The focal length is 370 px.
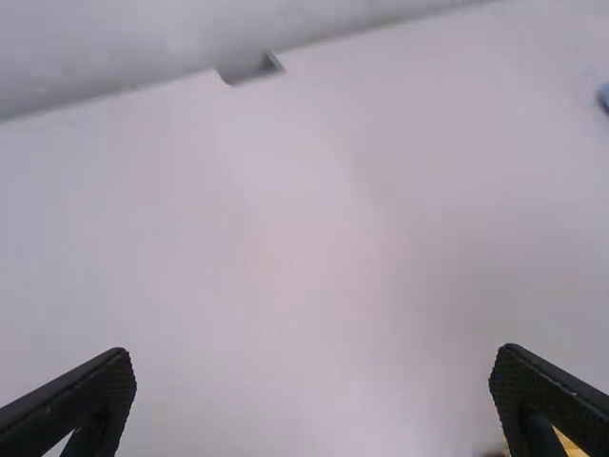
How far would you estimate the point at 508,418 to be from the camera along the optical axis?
0.288ft

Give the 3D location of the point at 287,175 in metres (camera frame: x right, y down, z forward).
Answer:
(-0.021, -0.048, 0.314)

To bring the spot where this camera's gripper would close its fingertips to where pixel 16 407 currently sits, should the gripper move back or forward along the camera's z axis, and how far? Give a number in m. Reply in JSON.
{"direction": "back", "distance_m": 0.031}

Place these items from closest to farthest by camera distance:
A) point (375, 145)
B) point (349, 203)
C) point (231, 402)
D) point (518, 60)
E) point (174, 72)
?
point (231, 402)
point (349, 203)
point (375, 145)
point (174, 72)
point (518, 60)

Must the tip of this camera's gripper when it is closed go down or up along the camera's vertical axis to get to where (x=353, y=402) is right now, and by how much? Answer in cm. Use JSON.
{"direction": "down", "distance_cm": 7.4}

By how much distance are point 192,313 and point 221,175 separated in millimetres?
116

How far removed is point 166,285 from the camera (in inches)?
9.96

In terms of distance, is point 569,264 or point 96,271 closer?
point 96,271

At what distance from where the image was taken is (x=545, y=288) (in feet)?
0.98

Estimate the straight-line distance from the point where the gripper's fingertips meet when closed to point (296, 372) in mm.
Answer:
155

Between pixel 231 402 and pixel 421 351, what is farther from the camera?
pixel 421 351

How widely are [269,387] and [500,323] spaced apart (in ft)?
0.58

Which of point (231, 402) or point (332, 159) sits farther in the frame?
point (332, 159)

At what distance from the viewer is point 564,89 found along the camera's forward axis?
1.452 ft

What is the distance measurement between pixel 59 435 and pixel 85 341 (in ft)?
0.62

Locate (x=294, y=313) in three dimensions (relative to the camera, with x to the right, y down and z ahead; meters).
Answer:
(-0.013, 0.056, 0.257)

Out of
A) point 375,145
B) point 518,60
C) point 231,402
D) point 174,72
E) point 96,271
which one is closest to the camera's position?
point 231,402

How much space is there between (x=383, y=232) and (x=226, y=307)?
0.14 meters

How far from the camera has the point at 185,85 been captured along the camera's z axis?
13.73 inches

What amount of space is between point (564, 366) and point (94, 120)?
1.376 ft

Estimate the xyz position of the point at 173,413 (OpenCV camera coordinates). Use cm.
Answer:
(-8.2, 10.7, 21.7)

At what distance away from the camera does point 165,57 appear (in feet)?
1.21

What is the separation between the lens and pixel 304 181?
12.36 inches

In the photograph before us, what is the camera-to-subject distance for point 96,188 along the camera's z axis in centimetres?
28.1

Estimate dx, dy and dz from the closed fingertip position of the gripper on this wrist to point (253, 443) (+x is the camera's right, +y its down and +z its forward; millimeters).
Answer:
(-35, 89, 122)

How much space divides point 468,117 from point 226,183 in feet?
0.86

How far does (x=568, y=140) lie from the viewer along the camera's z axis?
39.7 cm
